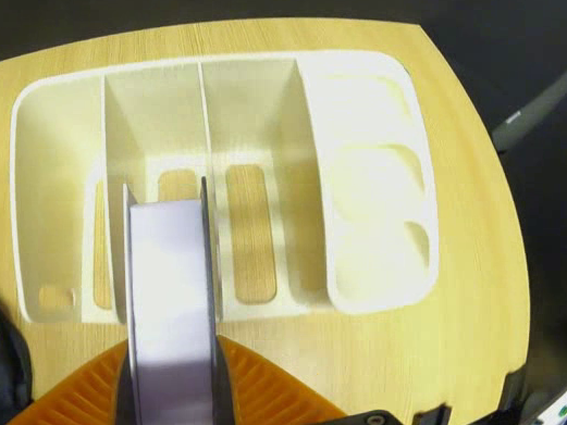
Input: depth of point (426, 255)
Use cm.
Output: 27.0 cm.
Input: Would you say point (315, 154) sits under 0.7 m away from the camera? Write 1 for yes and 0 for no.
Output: 1
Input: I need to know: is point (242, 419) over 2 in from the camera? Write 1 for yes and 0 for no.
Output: 1
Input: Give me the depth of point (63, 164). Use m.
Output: 0.312 m.
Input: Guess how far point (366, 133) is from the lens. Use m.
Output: 0.270 m.
